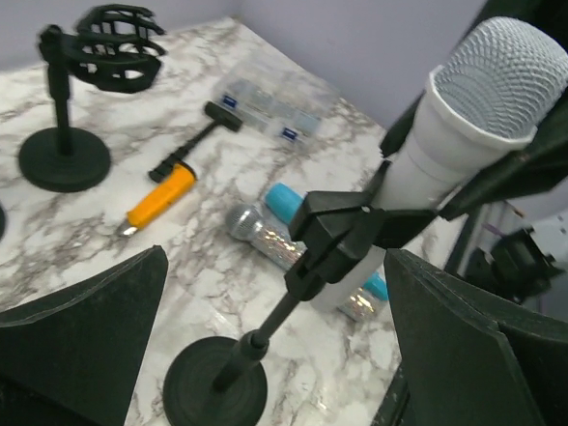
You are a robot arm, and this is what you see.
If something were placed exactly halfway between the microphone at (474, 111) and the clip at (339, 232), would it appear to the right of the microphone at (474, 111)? No
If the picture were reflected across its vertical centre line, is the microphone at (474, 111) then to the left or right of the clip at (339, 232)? Left
